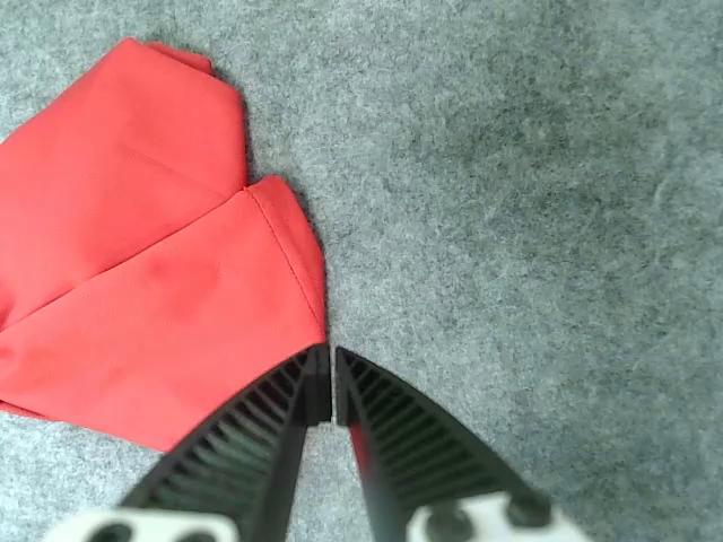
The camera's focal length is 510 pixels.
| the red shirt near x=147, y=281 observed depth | 0.22m |
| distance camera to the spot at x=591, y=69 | 0.22m |
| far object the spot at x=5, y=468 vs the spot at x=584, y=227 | the spot at x=5, y=468 |
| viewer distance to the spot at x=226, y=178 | 0.23m |
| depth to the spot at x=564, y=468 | 0.24m |
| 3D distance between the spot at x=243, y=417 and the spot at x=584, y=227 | 0.18m |
